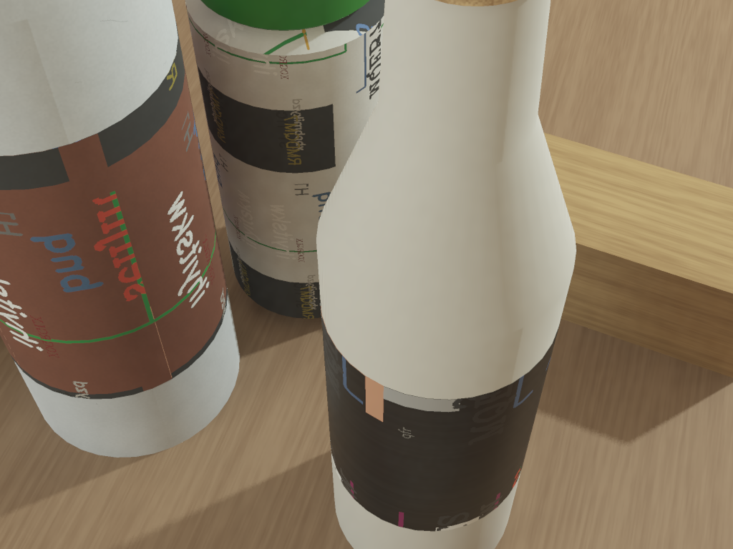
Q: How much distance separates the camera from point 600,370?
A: 14.5 in
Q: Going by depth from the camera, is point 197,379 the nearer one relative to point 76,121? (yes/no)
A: no
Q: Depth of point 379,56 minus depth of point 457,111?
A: 4.6 in
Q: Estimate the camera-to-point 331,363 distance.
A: 9.9 in
